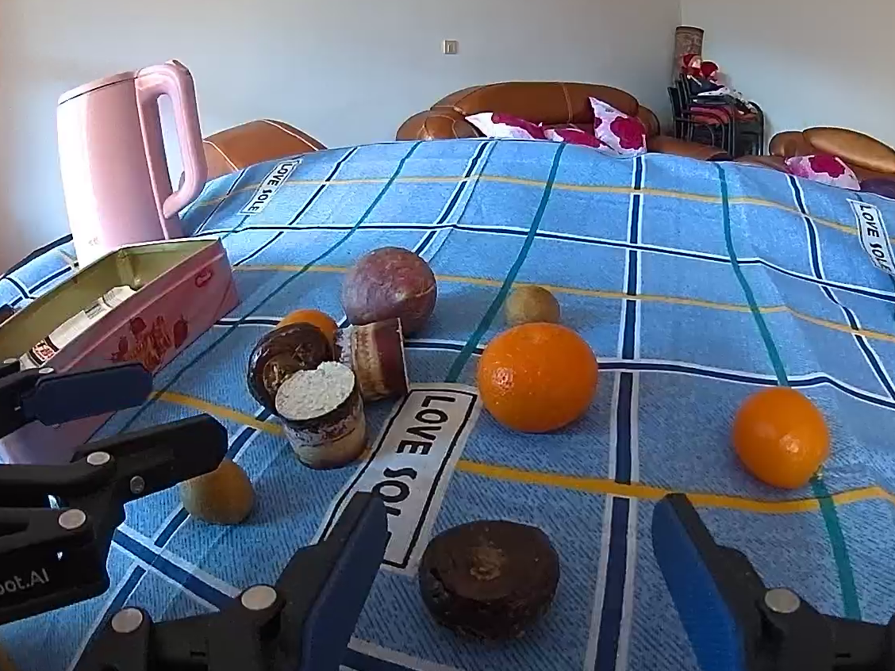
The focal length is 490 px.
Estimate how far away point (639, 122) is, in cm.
294.6
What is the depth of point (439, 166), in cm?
44.3
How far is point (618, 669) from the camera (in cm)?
10.9
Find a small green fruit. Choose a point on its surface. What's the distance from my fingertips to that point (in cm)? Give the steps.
Where the fingertips would meet: at (520, 507), depth ≈ 12.9 cm
Small green fruit: at (532, 306), depth ≈ 24.5 cm
Ahead = object depth − fingertip depth = 24.5 − 12.9 = 11.6 cm
Right of the fingertips ≈ 0.7 cm
Down from the fingertips ≈ -7.0 cm
Straight-line distance = √(ahead² + right² + down²) = √(11.6² + 0.7² + (-7.0)²) = 13.6 cm
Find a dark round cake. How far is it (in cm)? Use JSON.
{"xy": [488, 577], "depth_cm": 11.2}
